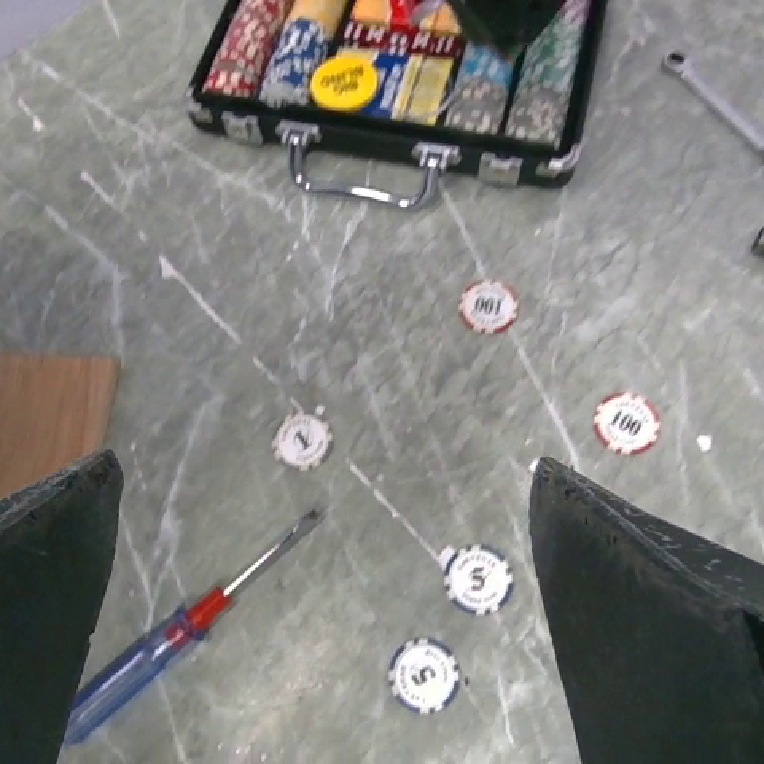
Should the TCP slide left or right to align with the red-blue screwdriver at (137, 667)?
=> left
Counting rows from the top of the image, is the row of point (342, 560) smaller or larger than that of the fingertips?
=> larger
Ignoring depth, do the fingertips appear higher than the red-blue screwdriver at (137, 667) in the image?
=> yes
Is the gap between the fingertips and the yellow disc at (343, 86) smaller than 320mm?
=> no
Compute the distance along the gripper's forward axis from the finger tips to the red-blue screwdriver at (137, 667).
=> 4.2cm
